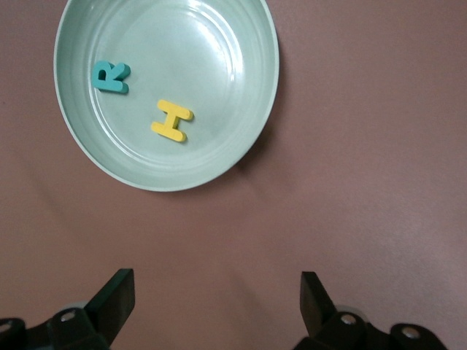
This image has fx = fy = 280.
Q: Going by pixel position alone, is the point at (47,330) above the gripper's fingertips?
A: no
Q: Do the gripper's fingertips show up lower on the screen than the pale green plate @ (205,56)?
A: yes
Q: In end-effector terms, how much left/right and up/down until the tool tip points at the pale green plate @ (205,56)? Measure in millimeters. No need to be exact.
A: left: 16 mm / up: 159 mm
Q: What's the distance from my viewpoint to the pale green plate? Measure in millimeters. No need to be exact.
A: 242 mm
